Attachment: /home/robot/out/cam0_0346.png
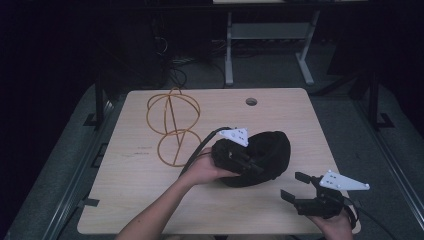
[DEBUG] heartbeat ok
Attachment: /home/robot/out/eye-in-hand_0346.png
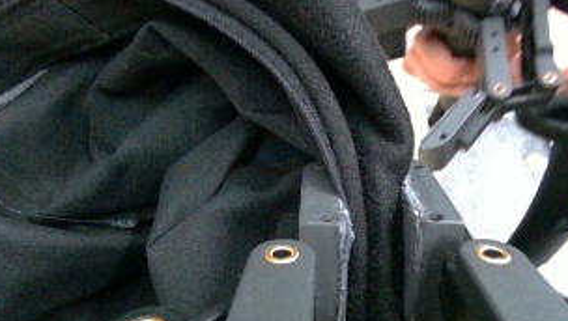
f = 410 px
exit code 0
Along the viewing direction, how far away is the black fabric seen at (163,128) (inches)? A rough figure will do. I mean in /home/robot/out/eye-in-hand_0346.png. roughly 5 inches
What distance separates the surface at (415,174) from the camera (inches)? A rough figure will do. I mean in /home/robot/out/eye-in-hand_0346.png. roughly 4 inches
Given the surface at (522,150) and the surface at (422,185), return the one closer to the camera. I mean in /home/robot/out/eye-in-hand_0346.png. the surface at (422,185)
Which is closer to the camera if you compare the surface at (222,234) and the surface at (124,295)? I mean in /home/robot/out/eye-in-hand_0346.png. the surface at (222,234)
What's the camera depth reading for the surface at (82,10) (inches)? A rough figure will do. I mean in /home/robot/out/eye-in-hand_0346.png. roughly 4 inches
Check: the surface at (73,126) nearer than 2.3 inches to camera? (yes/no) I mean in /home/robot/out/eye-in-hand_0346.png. no
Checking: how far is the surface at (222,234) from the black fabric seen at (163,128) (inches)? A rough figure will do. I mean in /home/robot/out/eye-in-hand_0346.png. roughly 2 inches
